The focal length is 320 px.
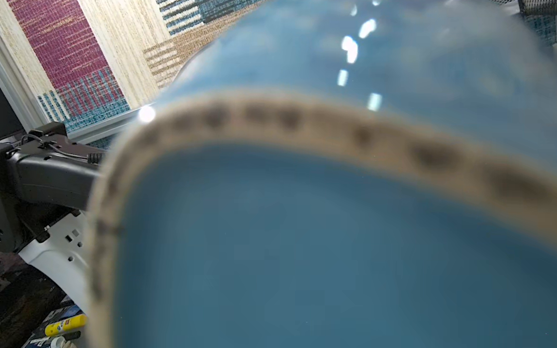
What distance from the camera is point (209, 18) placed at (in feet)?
1.92

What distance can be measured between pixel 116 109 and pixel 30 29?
210mm

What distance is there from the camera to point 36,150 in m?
0.33

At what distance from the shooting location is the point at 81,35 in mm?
602

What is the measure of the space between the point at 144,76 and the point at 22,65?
25.1cm

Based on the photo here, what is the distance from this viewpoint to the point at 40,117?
66.8cm

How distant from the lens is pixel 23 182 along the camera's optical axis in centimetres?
32.9

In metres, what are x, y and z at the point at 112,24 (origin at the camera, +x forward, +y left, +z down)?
(0.592, 0.320, -0.270)

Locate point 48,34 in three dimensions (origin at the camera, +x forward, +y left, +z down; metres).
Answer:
(0.604, 0.453, -0.256)

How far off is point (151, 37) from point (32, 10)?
0.763 ft

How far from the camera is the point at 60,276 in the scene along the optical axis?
384 millimetres

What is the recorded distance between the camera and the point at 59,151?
33.1 centimetres

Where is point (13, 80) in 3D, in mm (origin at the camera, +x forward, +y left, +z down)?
(626, 536, -177)

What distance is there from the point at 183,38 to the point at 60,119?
1.057ft

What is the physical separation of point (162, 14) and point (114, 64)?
0.14 metres

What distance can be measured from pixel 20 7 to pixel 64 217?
47.1cm

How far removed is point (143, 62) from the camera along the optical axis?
61.9 cm

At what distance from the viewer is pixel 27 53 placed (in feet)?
2.03
